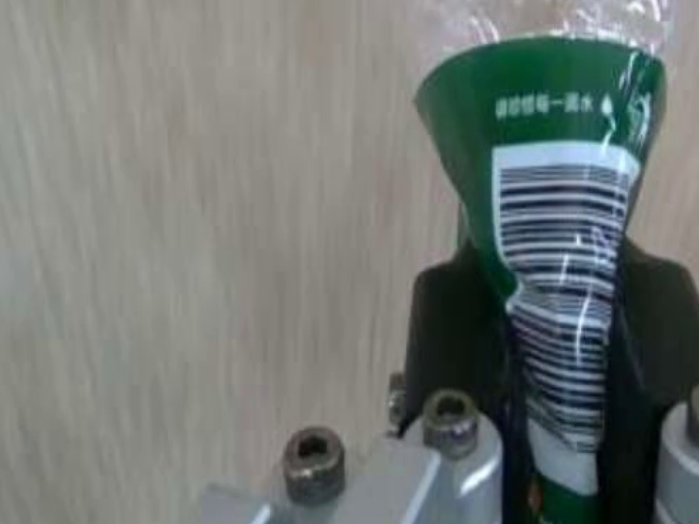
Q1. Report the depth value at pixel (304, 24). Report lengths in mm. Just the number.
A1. 234

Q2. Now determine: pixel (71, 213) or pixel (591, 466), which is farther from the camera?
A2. pixel (71, 213)

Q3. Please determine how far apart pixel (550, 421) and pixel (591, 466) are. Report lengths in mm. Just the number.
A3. 8

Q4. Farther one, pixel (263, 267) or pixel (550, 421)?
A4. pixel (263, 267)

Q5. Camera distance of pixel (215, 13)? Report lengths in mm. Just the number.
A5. 232

